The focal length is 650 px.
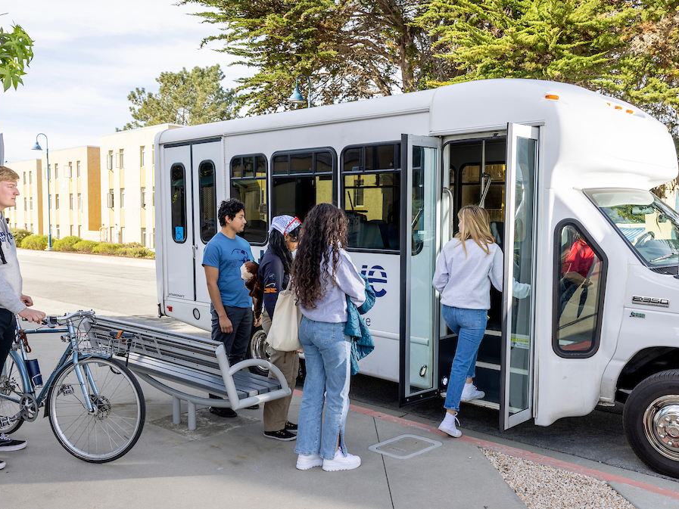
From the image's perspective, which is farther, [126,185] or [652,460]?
[126,185]

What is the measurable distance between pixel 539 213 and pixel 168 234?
203 inches

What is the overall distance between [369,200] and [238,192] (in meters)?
2.05

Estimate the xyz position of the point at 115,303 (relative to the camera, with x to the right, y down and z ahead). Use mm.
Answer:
(-4586, 1008, 13361)

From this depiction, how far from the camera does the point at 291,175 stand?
6895mm

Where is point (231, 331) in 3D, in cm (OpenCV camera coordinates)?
(-91, 65, 548)

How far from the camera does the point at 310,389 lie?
14.7ft

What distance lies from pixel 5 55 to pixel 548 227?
13.0 ft

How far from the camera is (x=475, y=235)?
5.02 meters

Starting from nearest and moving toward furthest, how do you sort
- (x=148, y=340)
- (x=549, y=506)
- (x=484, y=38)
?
(x=549, y=506)
(x=148, y=340)
(x=484, y=38)

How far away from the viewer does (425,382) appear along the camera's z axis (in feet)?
18.7

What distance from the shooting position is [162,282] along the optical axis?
857 centimetres

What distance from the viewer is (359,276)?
433 cm

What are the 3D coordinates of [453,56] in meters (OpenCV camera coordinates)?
(2.31, -4.03, 13.16)

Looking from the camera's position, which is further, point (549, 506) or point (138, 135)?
point (138, 135)

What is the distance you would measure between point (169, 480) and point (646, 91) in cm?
1069

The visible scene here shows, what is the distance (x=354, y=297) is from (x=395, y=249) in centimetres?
174

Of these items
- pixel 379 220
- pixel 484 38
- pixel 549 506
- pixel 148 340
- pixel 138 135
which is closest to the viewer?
pixel 549 506

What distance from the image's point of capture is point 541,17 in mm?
12084

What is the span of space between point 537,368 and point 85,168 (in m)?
47.0

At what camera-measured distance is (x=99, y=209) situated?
48309mm

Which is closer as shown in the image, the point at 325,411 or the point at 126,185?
the point at 325,411

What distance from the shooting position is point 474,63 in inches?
519
